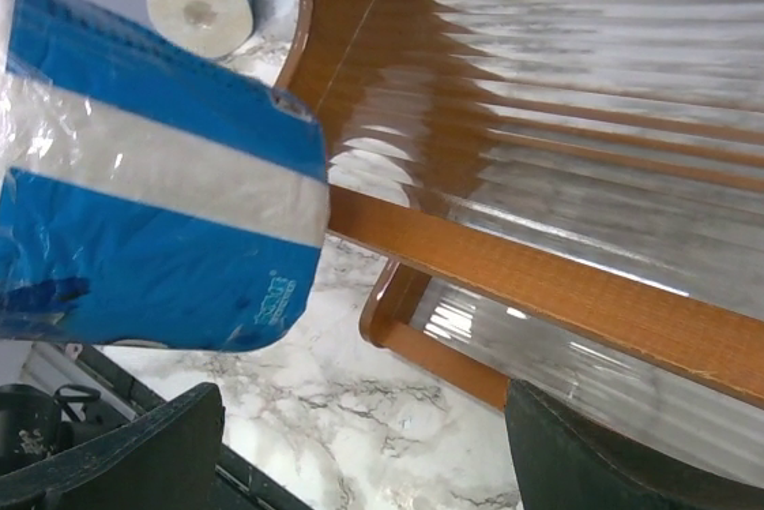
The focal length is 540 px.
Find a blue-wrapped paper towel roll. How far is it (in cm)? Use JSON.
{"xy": [136, 192], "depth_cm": 14.4}
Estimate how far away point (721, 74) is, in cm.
31.2
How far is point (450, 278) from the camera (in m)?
0.191
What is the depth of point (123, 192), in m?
0.142
